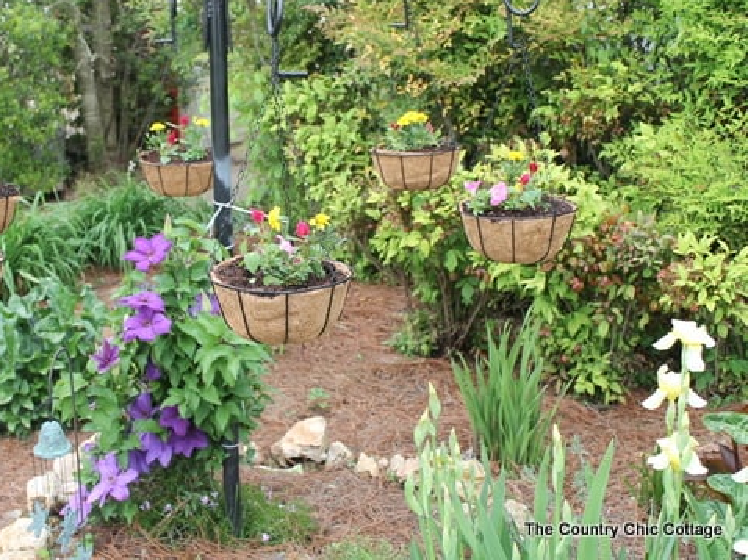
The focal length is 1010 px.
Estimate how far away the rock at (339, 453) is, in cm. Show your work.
Opposite edges: (325, 455), (354, 455)
True span: about 11.4 cm
Span in the image = 354 - 325 = 29 px
Distance from the camera = focal length * true span / span in the image = 1010 * 11.4 / 29 = 397.0 cm
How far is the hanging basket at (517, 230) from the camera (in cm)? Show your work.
Opposite edges: (462, 225), (575, 217)
True span: about 35.5 cm
Span in the image = sqrt((575 - 462)^2 + (225 - 217)^2) = 113 px
Distance from the camera = focal length * true span / span in the image = 1010 * 35.5 / 113 = 317.3 cm
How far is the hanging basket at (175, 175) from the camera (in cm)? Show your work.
Opposite edges: (139, 168), (212, 172)
True span: about 29.1 cm
Span in the image = sqrt((212 - 139)^2 + (172 - 168)^2) = 73 px
Distance from the camera = focal length * true span / span in the image = 1010 * 29.1 / 73 = 402.6 cm
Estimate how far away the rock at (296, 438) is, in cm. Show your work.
Opposite edges: (269, 448), (326, 448)
True span: about 22.5 cm
Span in the image = 326 - 269 = 57 px
Distance from the camera = focal length * true span / span in the image = 1010 * 22.5 / 57 = 398.7 cm
